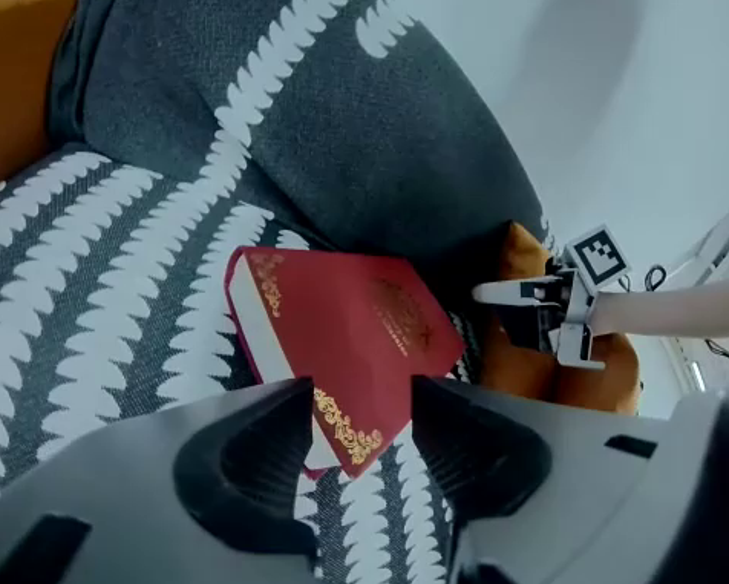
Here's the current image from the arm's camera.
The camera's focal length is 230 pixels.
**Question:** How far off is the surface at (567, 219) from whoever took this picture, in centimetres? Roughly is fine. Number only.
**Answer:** 50

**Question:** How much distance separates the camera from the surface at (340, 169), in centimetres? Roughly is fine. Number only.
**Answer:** 25

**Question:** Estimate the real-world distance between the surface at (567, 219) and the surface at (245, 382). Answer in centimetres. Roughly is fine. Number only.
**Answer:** 78

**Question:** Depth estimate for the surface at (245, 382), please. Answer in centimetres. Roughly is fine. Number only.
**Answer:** 17

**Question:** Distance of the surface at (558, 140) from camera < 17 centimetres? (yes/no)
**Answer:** no

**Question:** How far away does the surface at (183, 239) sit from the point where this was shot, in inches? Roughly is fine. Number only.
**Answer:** 8

